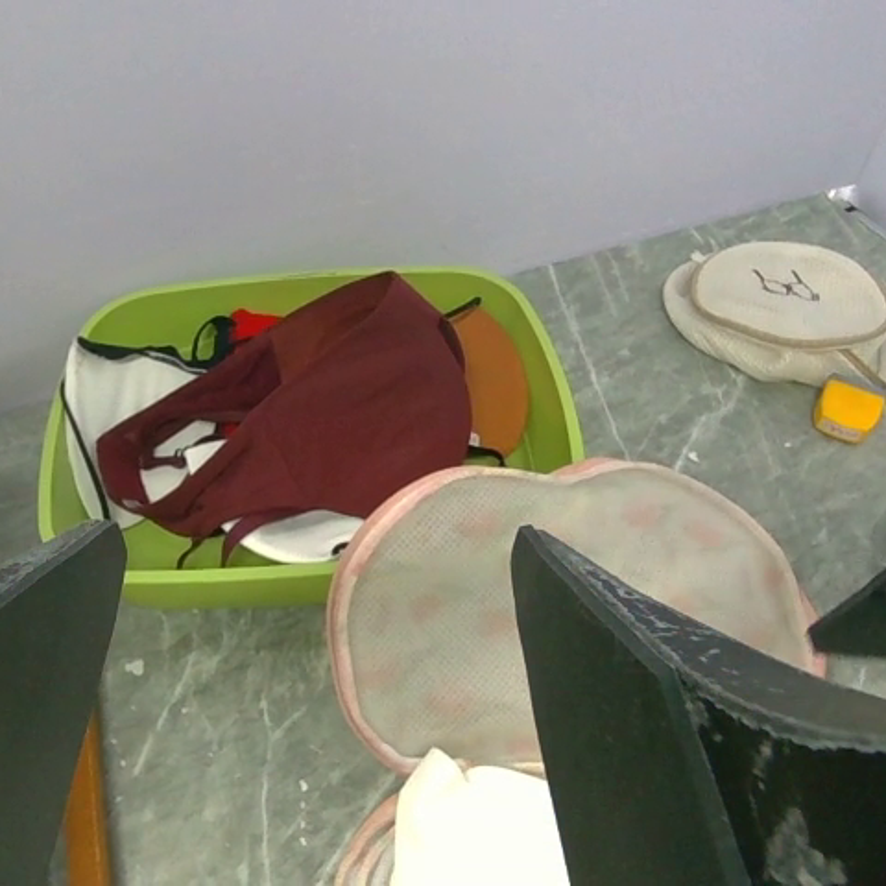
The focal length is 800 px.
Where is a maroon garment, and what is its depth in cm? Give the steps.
Location: (342, 388)
Endpoints: (148, 517), (457, 341)
Apparent size = √((457 - 148)² + (517 - 341)²) = 356 px
True size ≈ 24.3 cm
Depth = focal length × true size / apparent size = 800 × 24.3 / 356 = 54.6 cm
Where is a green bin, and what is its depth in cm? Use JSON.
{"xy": [152, 318], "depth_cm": 64.4}
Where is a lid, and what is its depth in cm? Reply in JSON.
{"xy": [783, 290], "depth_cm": 68.3}
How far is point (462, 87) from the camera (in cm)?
61.6
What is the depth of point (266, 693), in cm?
50.6
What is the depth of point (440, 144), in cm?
64.6
